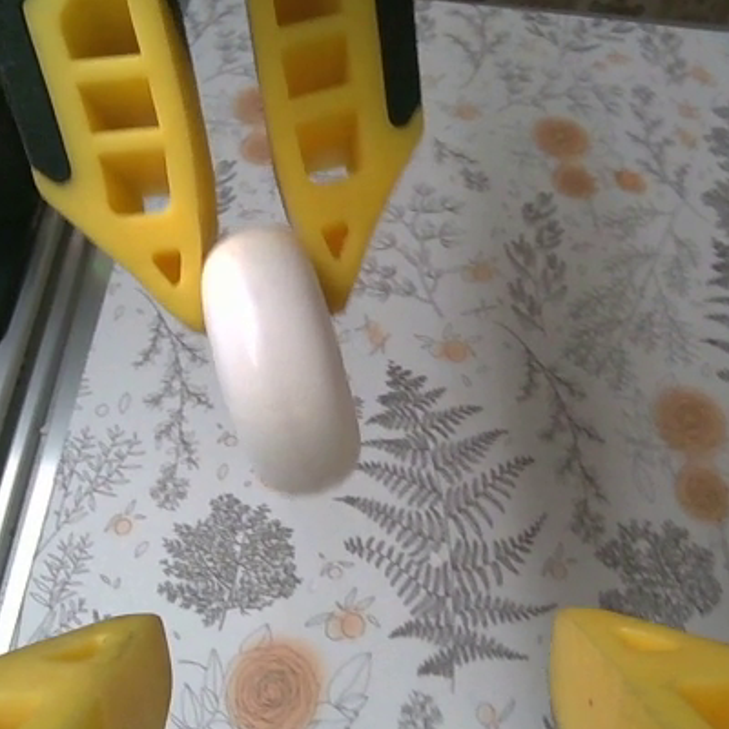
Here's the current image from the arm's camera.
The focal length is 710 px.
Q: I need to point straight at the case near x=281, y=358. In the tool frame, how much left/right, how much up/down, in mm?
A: left: 12 millimeters, up: 28 millimeters
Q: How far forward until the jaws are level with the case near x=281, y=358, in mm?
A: 31 millimeters
